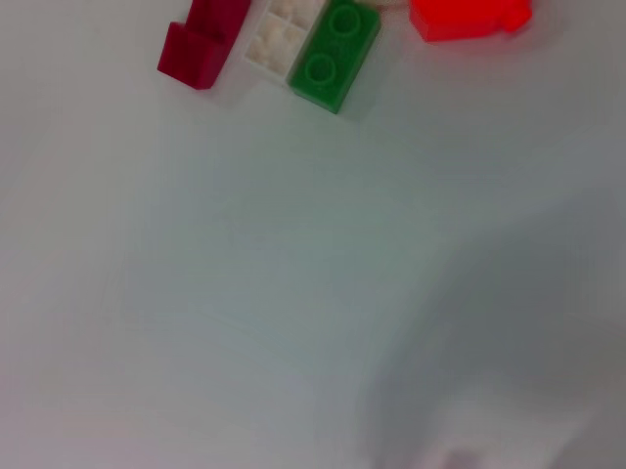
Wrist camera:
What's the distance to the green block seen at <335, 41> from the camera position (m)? Around 0.181 m.
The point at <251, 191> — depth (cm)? Close to 19.2 cm.
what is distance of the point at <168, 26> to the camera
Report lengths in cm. Roughly 19.8 cm.
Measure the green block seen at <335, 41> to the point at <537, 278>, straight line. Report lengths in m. 0.095 m
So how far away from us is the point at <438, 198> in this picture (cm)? Estimated at 18.5 cm.
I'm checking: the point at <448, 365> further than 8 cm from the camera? Yes
